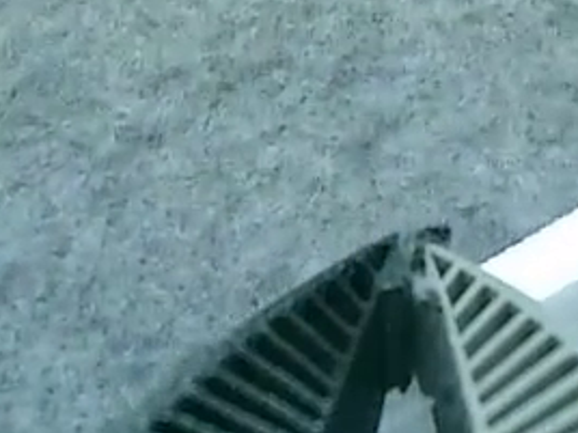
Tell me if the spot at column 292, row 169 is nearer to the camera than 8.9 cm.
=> No
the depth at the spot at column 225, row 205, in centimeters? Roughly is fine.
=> Its depth is about 22 cm.
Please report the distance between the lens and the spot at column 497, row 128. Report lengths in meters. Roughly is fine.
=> That's 0.20 m.
